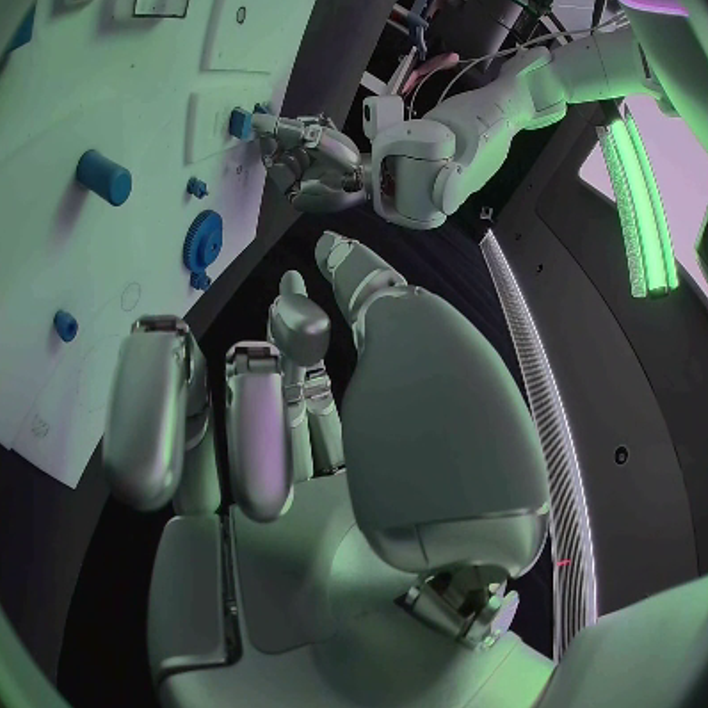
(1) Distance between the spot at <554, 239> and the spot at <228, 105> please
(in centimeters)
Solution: 267.6 centimeters
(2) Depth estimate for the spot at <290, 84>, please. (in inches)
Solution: 9.1 inches
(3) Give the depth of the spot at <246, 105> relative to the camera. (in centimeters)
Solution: 17.3 centimeters
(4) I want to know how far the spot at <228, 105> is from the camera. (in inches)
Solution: 6.0 inches
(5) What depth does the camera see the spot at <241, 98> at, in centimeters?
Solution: 16.1 centimeters
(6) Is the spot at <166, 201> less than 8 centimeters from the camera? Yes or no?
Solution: no
